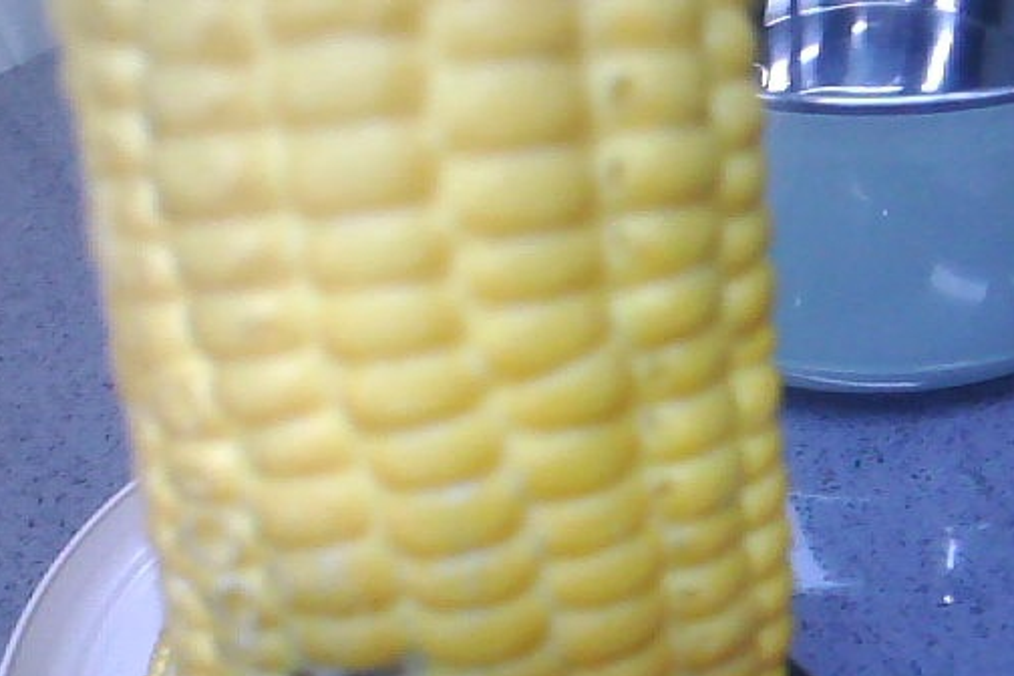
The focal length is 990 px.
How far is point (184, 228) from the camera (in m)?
0.064
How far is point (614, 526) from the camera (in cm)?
7.0
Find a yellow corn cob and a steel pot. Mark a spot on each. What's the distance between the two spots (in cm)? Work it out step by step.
Yellow corn cob: pixel (429, 250), depth ~ 6.3 cm
Steel pot: pixel (974, 151), depth ~ 25.5 cm
Difference across the image ~ 13.9 cm
Depth difference = 25.5 - 6.3 = 19.2 cm
Distance = sqrt(difference across the image**2 + depth difference**2) = sqrt(13.9**2 + 19.2**2) = 23.7 cm
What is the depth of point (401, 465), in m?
0.066
